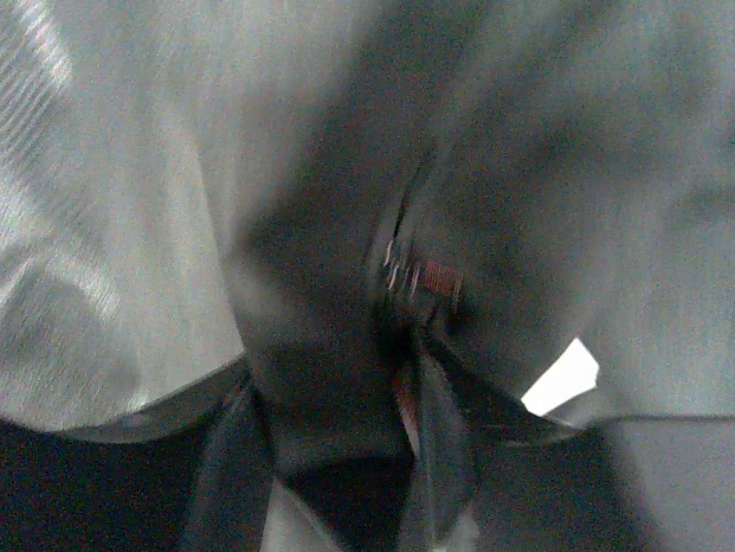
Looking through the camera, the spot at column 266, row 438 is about 11cm away.
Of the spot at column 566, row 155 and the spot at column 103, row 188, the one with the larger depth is the spot at column 103, row 188.
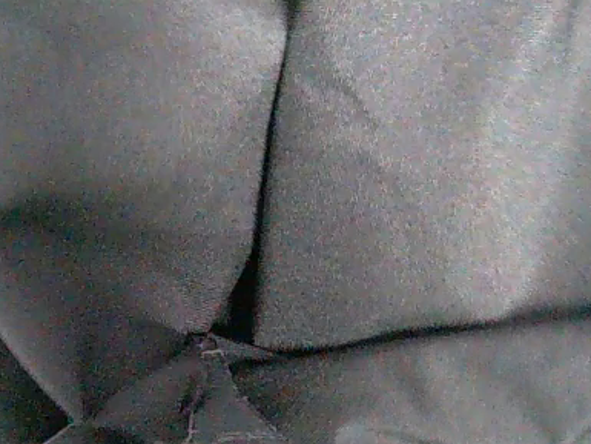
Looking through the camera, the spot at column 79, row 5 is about 13cm away.
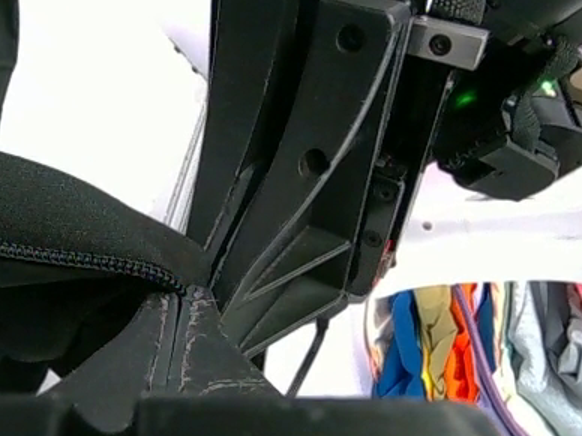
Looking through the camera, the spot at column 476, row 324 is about 67cm away.
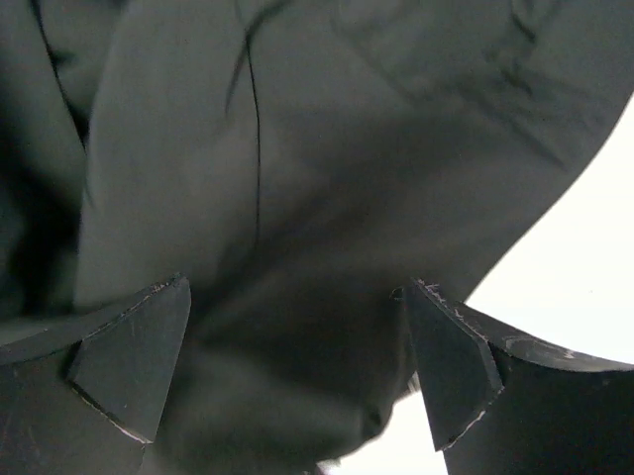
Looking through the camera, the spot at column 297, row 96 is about 18cm away.
